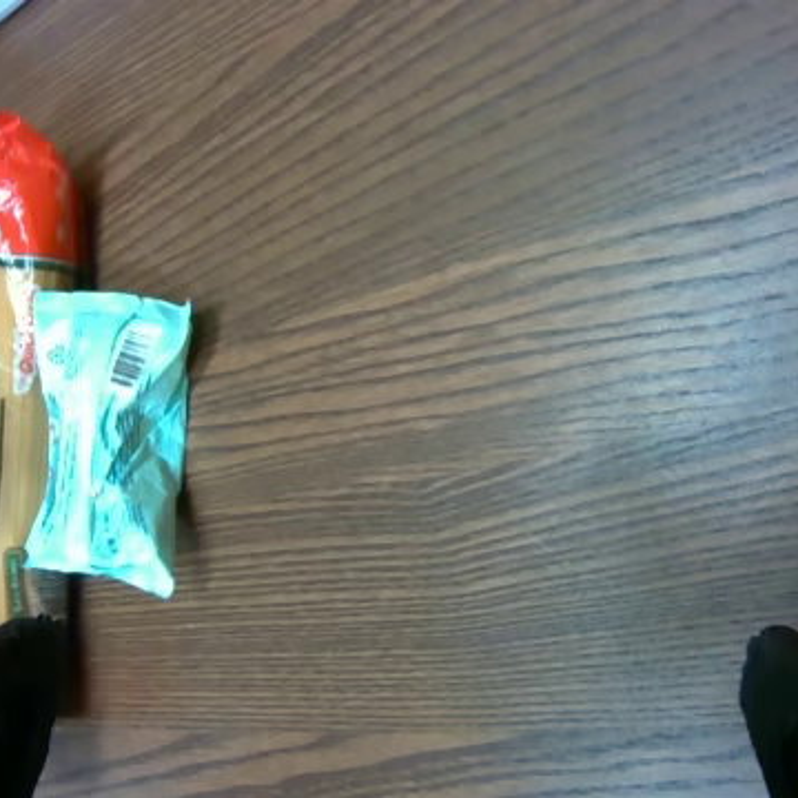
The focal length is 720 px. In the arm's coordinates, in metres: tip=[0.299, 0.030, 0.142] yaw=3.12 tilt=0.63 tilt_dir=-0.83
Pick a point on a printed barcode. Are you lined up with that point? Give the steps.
Printed barcode: pixel (127, 375)
Where the gripper would land if it went straight down: (619, 511)
Offset right in the picture ~ -0.192 m
Offset up in the picture ~ 0.045 m
Picture right, in the arm's axes = (cos(yaw), sin(yaw)) = (cos(3.12), sin(3.12)) = (-1.000, 0.022)
Picture up, in the arm's axes = (-sin(yaw), cos(yaw)) = (-0.022, -1.000)
Move = offset right * picture right + offset up * picture up = -0.192 * (-1.000, 0.022) + 0.045 * (-0.022, -1.000) = (0.191, -0.049) m
New position = tip + move = (0.299, 0.030) + (0.191, -0.049) = (0.490, -0.019) m
Length of the move = sqrt(0.191**2 + (-0.049)**2) = 0.197 m
Lined up (within 0.02 m)? 0.197 >= 0.02, so no
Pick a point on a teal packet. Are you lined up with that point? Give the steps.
Teal packet: pixel (111, 335)
Where the gripper would land if it went straight down: (619, 511)
Offset right in the picture ~ -0.203 m
Offset up in the picture ~ 0.062 m
Picture right, in the arm's axes = (cos(yaw), sin(yaw)) = (cos(3.12), sin(3.12)) = (-1.000, 0.022)
Picture up, in the arm's axes = (-sin(yaw), cos(yaw)) = (-0.022, -1.000)
Move = offset right * picture right + offset up * picture up = -0.203 * (-1.000, 0.022) + 0.062 * (-0.022, -1.000) = (0.202, -0.066) m
New position = tip + move = (0.299, 0.030) + (0.202, -0.066) = (0.501, -0.036) m
Length of the move = sqrt(0.202**2 + (-0.066)**2) = 0.213 m
Lined up (within 0.02 m)? 0.213 >= 0.02, so no
